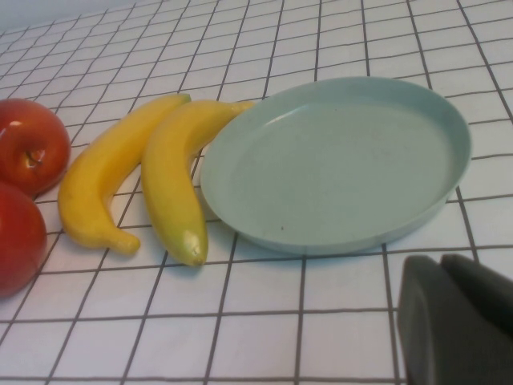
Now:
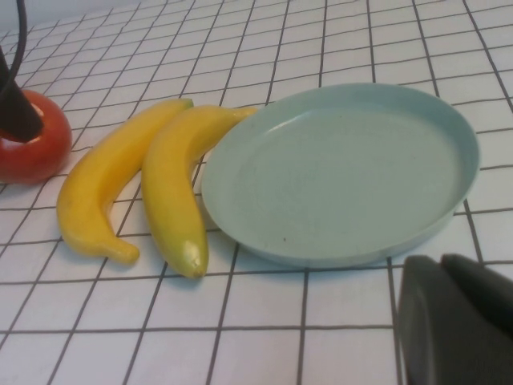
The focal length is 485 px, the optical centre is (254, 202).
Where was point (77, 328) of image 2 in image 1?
[80, 316]
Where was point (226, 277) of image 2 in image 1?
[225, 265]
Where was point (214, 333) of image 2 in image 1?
[214, 318]
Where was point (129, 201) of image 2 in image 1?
[129, 194]
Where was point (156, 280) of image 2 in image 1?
[157, 269]
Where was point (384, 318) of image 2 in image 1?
[379, 302]
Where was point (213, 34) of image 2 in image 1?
[209, 31]
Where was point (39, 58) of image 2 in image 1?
[37, 57]
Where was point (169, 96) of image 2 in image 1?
[167, 92]
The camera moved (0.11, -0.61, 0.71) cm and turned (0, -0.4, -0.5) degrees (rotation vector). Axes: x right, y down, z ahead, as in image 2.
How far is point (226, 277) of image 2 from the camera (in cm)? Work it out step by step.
Same point in image 1: (225, 265)
Lens distortion: small
Without the rotation = (225, 265) rotated by (0, 0.4, 0.5) degrees = (228, 265)
Disparity in y = 265 − 277 = -12 px
Pixels from centre = 265 − 202 = 63 px
Depth = (focal length × move down − pixels from centre × move ahead) / disparity = (485 × (-0.61) − 63 × 0.71) / (-12) = (-295.85 − 44.73) / (-12) = -340.58 / (-12) = 28.4 cm
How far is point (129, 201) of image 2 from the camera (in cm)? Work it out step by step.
Same point in image 1: (129, 194)
Lens distortion: small
Without the rotation = (129, 194) rotated by (0, 0.4, 0.5) degrees = (133, 193)
Disparity in y = 193 − 201 = -8 px, too small to triangulate
Estimated depth ≈ 36.5 cm
